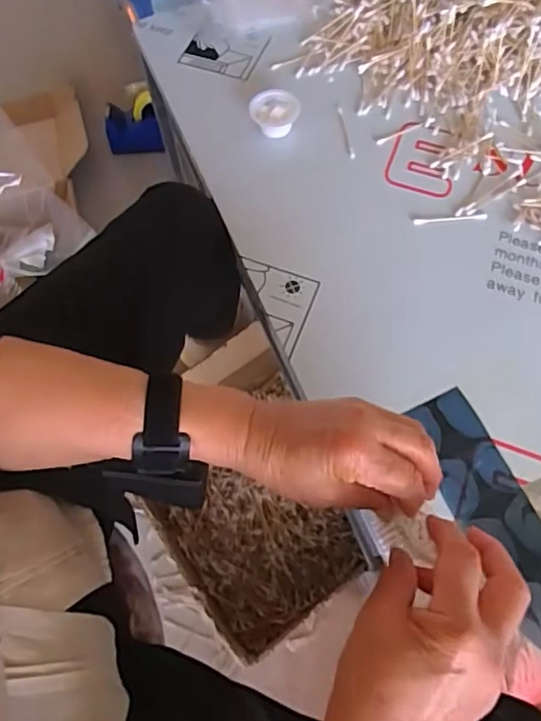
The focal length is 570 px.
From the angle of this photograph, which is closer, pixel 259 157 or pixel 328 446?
pixel 328 446

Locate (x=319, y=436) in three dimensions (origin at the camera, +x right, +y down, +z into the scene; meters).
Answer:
(0.029, 0.043, 0.360)

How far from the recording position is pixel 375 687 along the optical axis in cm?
31.4

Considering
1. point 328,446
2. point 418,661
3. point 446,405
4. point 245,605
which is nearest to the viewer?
point 418,661

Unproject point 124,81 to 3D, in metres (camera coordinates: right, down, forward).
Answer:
(-0.338, -0.647, 1.231)

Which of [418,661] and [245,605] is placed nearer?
[418,661]

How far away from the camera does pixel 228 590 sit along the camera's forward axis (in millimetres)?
847

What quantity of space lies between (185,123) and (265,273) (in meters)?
0.216

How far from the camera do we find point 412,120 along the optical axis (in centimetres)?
60.5

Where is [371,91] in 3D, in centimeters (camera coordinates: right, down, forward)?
(11.7, -31.3, 62.2)

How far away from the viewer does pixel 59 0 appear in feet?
3.982

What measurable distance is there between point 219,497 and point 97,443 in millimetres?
533

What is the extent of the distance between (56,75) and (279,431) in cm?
124.4

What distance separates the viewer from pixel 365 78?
2.062 feet

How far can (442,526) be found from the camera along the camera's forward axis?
1.195 feet

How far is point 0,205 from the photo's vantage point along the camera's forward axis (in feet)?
3.437

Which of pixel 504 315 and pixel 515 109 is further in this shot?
pixel 515 109

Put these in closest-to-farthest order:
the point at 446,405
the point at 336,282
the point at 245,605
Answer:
the point at 446,405, the point at 336,282, the point at 245,605

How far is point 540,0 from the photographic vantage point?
56.1 centimetres

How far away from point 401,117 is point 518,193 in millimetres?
152

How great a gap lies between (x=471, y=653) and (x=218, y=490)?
1.977 feet

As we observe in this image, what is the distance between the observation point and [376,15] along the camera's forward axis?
2.052 ft

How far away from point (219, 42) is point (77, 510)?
552 mm
